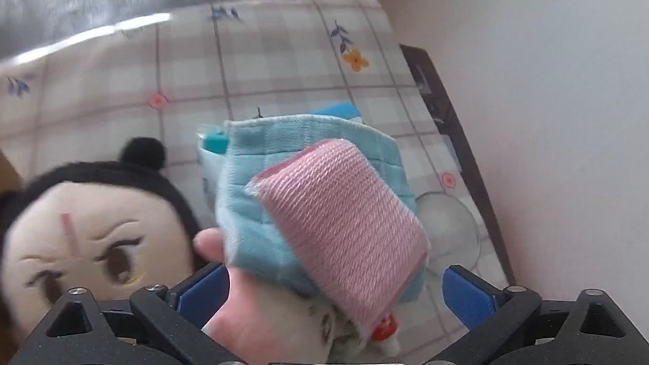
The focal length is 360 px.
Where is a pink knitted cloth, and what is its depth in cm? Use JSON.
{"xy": [352, 234], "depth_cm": 18.7}
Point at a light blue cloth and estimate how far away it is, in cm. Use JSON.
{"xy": [258, 143], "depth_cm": 24.5}
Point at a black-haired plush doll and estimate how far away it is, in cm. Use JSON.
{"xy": [111, 228], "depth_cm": 15.7}
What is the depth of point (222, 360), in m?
0.06
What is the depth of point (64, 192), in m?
0.15
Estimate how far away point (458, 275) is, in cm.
11.8
